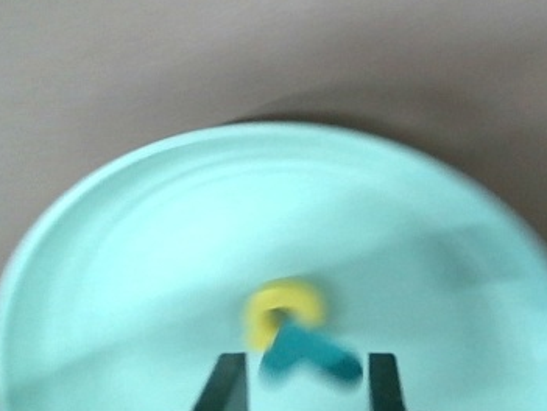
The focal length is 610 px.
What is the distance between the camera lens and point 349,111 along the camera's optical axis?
0.187 metres

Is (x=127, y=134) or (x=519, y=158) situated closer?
(x=519, y=158)

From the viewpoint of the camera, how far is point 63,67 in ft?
0.657

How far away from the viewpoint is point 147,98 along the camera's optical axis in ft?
0.651

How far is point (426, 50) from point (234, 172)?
70 mm

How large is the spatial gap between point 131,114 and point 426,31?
9.8 cm

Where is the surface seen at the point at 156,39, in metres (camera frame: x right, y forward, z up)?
(-0.036, 0.191, 0.052)

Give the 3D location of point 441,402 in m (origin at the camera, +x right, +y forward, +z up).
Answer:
(0.058, 0.208, -0.068)

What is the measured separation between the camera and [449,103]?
18.1cm

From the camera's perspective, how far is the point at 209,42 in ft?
0.618

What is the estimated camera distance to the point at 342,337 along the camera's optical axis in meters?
0.208

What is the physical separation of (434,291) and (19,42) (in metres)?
0.156

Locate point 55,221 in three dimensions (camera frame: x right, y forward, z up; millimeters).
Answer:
(-65, 189, -4)

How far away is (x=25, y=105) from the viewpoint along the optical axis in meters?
0.207

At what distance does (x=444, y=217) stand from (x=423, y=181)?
0.016 metres

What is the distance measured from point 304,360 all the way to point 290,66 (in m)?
0.087

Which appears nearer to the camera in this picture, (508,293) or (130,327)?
(508,293)

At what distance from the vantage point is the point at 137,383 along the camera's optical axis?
0.741ft

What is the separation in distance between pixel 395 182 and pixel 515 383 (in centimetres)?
8.2

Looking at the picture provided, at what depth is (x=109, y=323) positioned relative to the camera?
21.7cm
